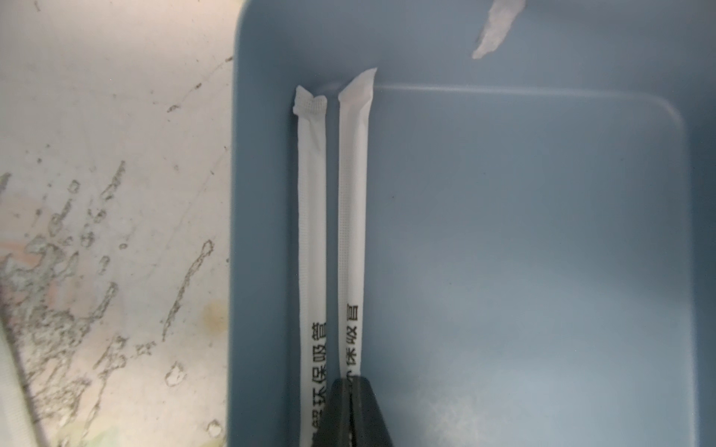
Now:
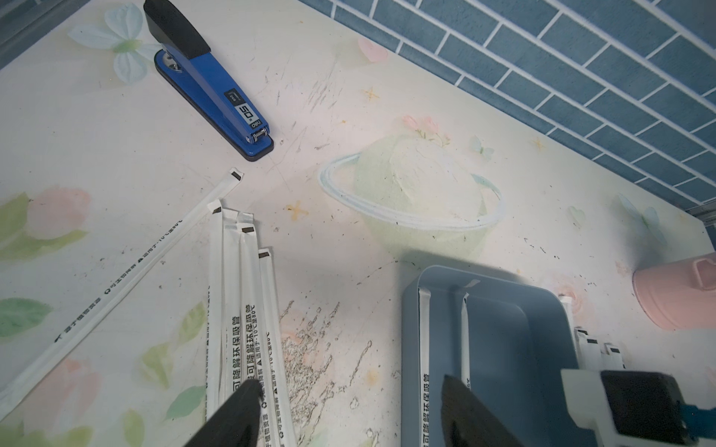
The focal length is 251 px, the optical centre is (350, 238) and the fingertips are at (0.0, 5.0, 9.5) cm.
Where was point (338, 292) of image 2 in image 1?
[119, 137]
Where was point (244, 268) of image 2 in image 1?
out of view
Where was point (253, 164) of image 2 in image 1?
out of view
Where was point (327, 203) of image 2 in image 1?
out of view
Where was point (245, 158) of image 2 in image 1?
out of view
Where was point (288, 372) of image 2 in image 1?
[19, 327]
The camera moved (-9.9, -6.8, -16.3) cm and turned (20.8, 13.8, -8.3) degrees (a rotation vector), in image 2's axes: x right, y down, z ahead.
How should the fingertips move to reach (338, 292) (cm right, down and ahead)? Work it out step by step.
Match in image 1: (119, 137)
Lens distortion: small
Without the rotation = (119, 137) rotated by (-20.8, -13.8, 8.3) degrees = (29, 178)
Disparity in x = 29 - 338 = -309 px
Pixels from centre = 29 - 350 = -321 px
Depth = (focal length × move right - pixels from centre × move ahead) / disparity = (251 × (-9.9) - (-321) × (-16.3)) / (-309) = (-2484.9 - 5232.3) / (-309) = -7717.2 / (-309) = 25.0 cm
Right of the camera ≈ -1.2 cm
Down from the camera ≈ 5.0 cm
Offset = (right, down, depth) - fingertips = (-1.2, 5.0, 25.0) - (0.0, 5.0, 9.5) = (-1.2, 0.0, 15.5) cm
Between the fingers? no
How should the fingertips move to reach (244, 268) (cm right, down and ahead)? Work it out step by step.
Match in image 1: out of view, so can't triangulate
Estimated depth ≈ 22.8 cm
Right of the camera ≈ -9.6 cm
Down from the camera ≈ 2.5 cm
Offset = (right, down, depth) - fingertips = (-9.6, 2.5, 22.8) - (0.0, 5.0, 9.5) = (-9.6, -2.5, 13.3) cm
Between the fingers? no
